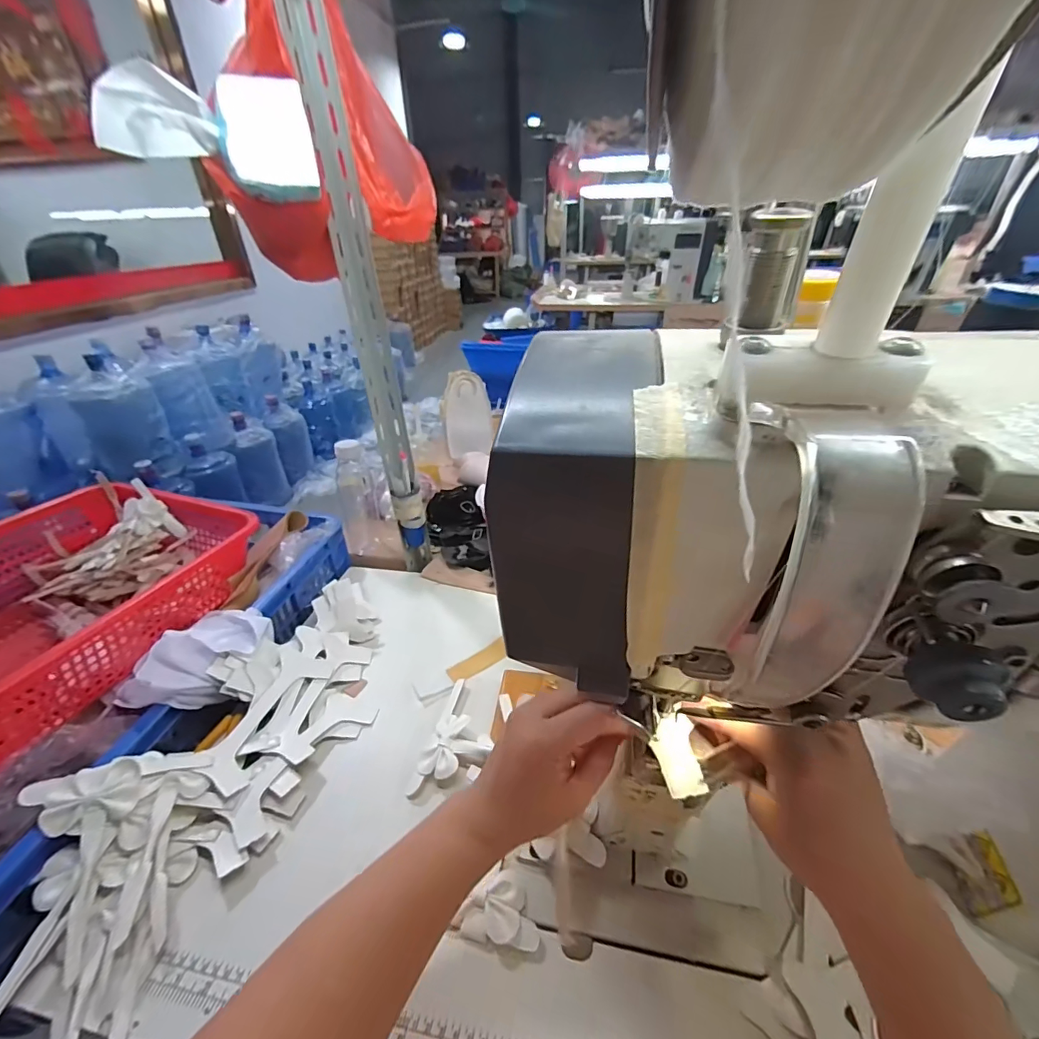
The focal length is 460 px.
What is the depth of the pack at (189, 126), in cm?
41.4
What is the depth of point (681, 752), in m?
0.29
